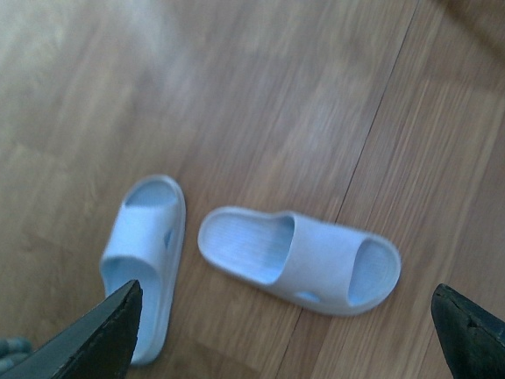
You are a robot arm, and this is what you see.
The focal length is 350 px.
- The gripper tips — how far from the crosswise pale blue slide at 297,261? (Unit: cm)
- Distance is 29.6 cm.
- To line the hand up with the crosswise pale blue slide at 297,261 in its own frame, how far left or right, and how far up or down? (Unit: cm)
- Shift 3.5 cm to the right and 17.3 cm down.
